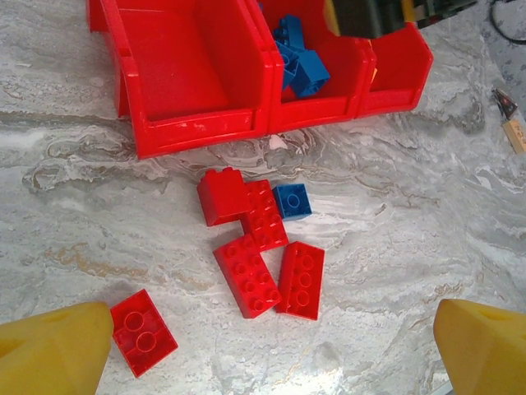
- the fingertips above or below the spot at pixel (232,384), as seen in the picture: Above.
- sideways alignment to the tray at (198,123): 6 cm to the left.
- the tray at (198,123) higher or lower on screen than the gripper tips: Higher.
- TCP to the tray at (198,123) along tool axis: 19 cm.
